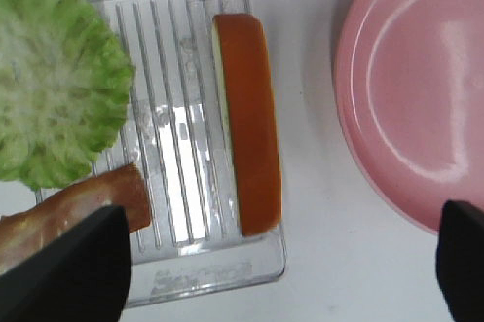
- Robot, how far are your fingertips from the bacon strip at pixel (17, 236)?
- around 7 inches
